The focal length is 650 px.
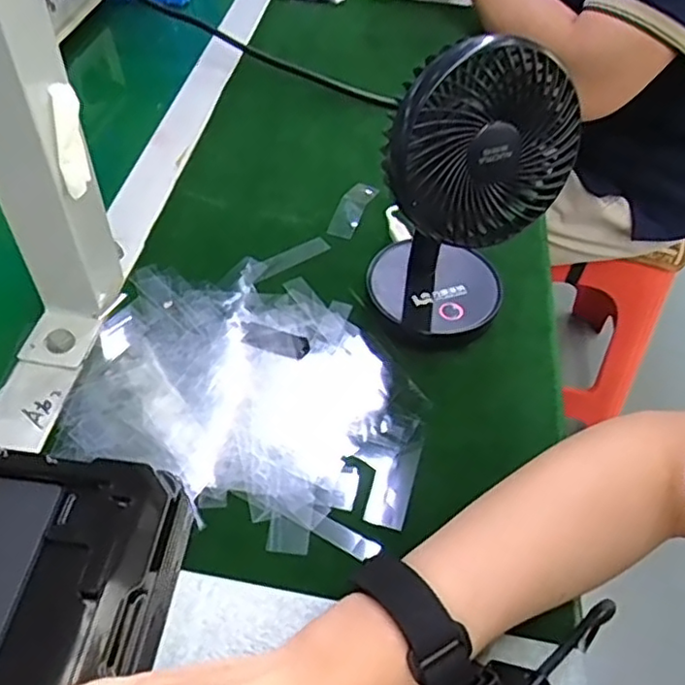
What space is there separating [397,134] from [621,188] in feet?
2.458

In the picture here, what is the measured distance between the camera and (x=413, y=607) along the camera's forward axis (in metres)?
0.269

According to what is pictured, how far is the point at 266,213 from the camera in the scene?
522 millimetres

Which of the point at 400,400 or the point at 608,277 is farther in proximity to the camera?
the point at 608,277

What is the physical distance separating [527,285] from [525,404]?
0.116 m

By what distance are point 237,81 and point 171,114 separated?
8.3cm

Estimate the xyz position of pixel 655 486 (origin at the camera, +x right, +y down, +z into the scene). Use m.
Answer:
(0.154, 0.071, 0.319)

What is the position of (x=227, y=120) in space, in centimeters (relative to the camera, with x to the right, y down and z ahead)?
(-10.5, -20.3, 59.7)

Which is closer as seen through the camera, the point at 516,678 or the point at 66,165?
the point at 516,678

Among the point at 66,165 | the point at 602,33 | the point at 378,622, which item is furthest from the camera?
the point at 602,33

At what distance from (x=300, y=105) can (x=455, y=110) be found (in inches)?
13.48

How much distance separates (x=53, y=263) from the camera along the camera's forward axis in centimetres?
40.2

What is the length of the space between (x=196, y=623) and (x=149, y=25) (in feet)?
2.308

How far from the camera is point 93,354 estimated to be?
41.6cm

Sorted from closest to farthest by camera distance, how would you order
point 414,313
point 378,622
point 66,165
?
point 378,622 → point 66,165 → point 414,313

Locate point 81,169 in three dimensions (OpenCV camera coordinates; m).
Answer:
(-0.142, -0.095, 0.355)

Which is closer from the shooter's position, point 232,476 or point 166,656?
point 166,656

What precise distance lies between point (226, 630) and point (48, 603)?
8.3 centimetres

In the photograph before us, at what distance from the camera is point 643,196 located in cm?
97.6

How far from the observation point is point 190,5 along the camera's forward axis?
77.8 cm

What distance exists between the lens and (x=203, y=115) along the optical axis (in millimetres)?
598

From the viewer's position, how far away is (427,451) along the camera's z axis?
0.382 meters

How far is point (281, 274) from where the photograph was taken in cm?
47.3
